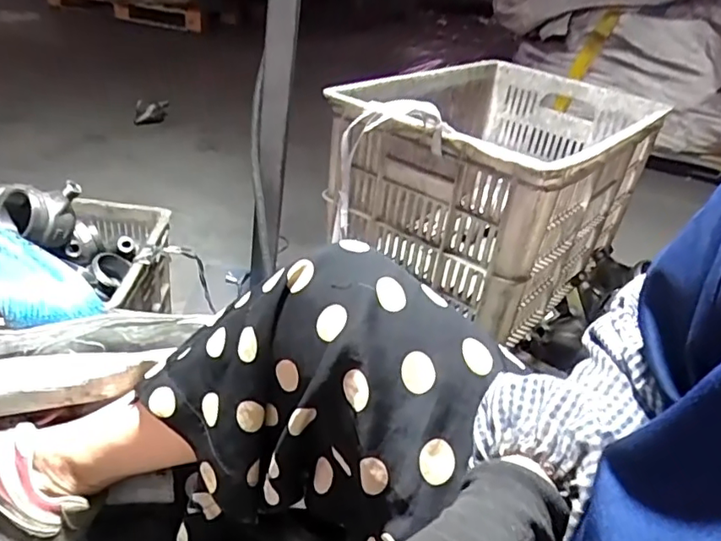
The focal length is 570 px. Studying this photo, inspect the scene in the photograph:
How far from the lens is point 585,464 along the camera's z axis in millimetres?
273

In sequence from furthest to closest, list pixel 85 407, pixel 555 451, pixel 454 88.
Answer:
pixel 454 88, pixel 85 407, pixel 555 451

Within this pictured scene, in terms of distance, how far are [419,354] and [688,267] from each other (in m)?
0.17

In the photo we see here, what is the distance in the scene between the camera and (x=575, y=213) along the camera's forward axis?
71.0 cm

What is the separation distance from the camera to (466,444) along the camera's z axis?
371 mm

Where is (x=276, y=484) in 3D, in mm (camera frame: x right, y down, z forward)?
(-64, 163, 430)

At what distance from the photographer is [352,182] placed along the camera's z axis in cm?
73.8

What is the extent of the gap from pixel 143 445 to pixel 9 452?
0.14 meters

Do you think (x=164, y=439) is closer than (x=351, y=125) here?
Yes

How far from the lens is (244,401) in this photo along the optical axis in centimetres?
43.2

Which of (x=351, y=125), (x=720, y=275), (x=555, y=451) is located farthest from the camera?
(x=351, y=125)

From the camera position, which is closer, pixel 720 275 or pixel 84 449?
pixel 720 275

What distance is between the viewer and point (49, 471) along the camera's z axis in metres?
0.53

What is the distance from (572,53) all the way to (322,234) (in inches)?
53.54

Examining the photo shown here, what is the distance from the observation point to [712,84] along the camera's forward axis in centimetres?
214.1

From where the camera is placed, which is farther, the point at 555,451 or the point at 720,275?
the point at 555,451

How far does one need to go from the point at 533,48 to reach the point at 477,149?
228.8cm

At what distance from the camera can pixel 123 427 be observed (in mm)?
507

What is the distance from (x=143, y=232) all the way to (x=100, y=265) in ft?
0.45

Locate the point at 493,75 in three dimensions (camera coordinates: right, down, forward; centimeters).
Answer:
(23.9, -34.9, 101.6)

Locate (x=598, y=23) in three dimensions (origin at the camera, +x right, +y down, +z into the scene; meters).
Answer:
(0.948, -0.985, 2.258)

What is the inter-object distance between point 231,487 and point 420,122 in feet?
1.38

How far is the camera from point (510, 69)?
1024 millimetres
